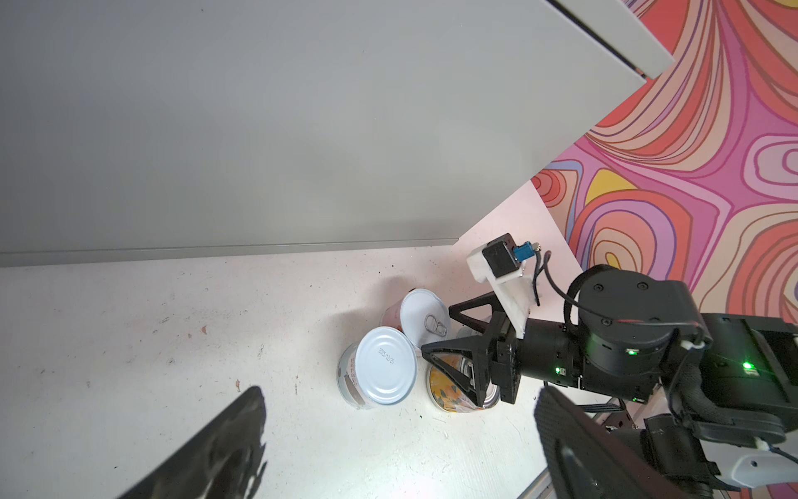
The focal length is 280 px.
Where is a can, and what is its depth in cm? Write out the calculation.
Location: (378, 364)
Endpoints: (337, 373), (417, 361)
Apparent size = √((417 − 337)² + (373 − 361)²) = 81 px
Real size ≈ 9.0 cm
Depth = focal length × real size ÷ apparent size = 280 × 9.0 ÷ 81 = 31.1 cm
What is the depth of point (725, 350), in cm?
21.2
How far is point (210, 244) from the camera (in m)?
0.31
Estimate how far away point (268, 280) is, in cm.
33.9
